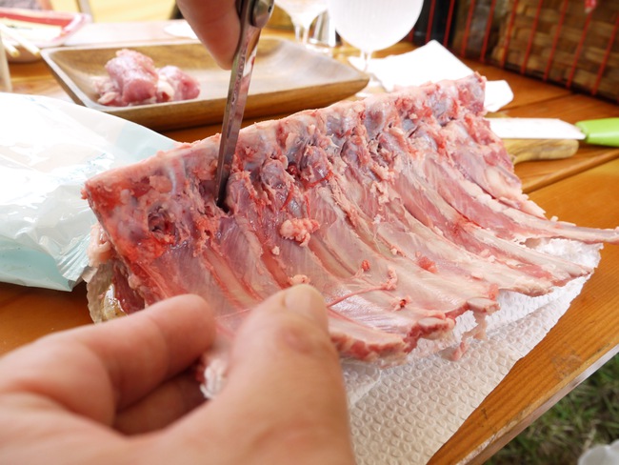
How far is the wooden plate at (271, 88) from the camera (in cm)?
44.8
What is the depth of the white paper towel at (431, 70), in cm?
59.1
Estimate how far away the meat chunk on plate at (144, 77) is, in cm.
40.0
